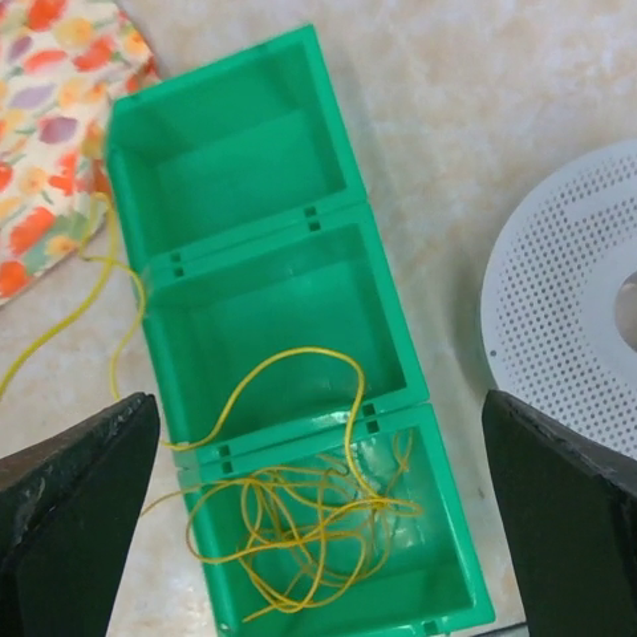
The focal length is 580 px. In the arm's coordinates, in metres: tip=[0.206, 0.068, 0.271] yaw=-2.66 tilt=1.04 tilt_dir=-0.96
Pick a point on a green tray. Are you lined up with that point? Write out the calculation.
Green tray: pixel (422, 597)
Where the gripper would land, going straight down: (394, 409)
Gap right in the image ~ 0.012 m
Gap up in the image ~ -0.108 m
Image right, in the arm's axes = (cos(yaw), sin(yaw)) = (cos(-2.66), sin(-2.66)) = (-0.886, -0.463)
Image up, in the arm's axes = (-sin(yaw), cos(yaw)) = (0.463, -0.886)
Move = gap right * image right + gap up * image up = 0.012 * (-0.886, -0.463) + (-0.108) * (0.463, -0.886) = (-0.061, 0.090) m
Target = tip + move = (0.206, 0.068) + (-0.061, 0.090) = (0.145, 0.158) m
Length of the move = sqrt((-0.061)**2 + 0.090**2) = 0.109 m
Lined up (within 0.02 m)? 0.109 >= 0.02, so no
